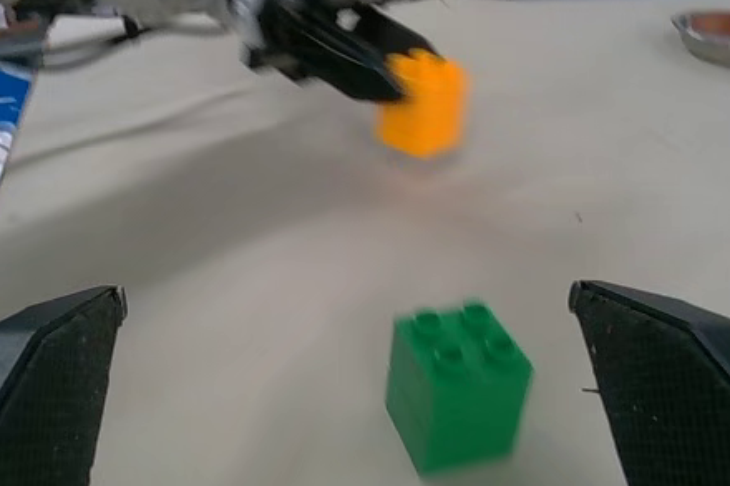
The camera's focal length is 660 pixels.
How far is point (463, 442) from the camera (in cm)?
19.6
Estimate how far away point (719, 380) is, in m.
0.068
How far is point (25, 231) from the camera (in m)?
0.319
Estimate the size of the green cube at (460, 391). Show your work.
Actual size ≈ 4.9 cm
Opposite edges: (442, 309), (477, 463)
Size in pixels = √((477 − 442)² + (463 − 309)²) = 158 px
